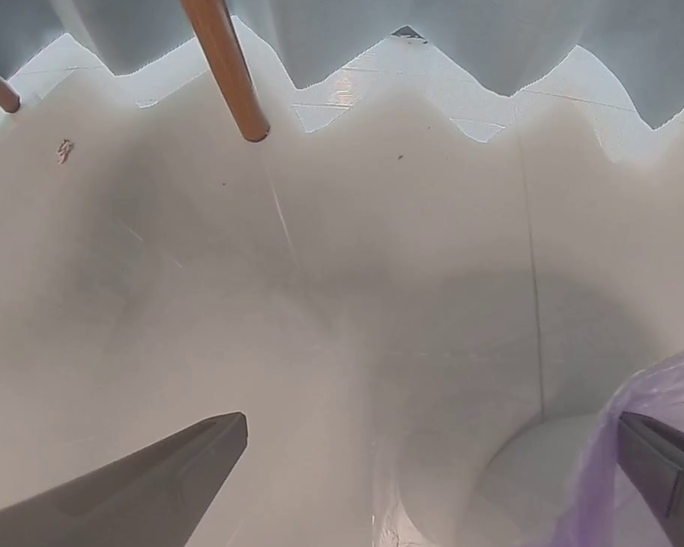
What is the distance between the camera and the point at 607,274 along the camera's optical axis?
31.2 centimetres

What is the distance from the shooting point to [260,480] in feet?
0.906

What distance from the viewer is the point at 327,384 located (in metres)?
0.294

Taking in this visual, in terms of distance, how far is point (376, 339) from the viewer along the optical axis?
0.992ft

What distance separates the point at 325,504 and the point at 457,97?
39.3 centimetres

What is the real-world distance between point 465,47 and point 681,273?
1.063 ft

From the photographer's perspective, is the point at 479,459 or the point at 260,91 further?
the point at 260,91

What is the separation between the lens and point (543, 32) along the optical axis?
9.69 inches

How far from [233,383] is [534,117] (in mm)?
391

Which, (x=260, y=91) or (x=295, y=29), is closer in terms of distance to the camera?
(x=295, y=29)

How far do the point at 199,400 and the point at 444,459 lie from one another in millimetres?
190

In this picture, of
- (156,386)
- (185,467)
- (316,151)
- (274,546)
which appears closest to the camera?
(185,467)

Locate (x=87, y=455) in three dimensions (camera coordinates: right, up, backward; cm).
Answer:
(-21.5, -15.1, -28.8)

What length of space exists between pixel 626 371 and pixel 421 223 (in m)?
0.233

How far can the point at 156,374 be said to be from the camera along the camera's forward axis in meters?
0.305

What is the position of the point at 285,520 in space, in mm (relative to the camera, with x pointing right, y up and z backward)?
(-47, -181, -266)

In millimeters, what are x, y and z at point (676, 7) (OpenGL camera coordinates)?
(300, 245, -221)

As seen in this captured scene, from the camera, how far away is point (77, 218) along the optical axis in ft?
1.160

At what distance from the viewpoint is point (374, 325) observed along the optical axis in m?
0.305

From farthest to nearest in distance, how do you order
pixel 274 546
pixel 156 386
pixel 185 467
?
pixel 156 386 > pixel 274 546 > pixel 185 467

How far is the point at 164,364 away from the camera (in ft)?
1.006

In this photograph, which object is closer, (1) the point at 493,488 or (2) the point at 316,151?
(1) the point at 493,488

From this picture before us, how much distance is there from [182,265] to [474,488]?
0.966 feet
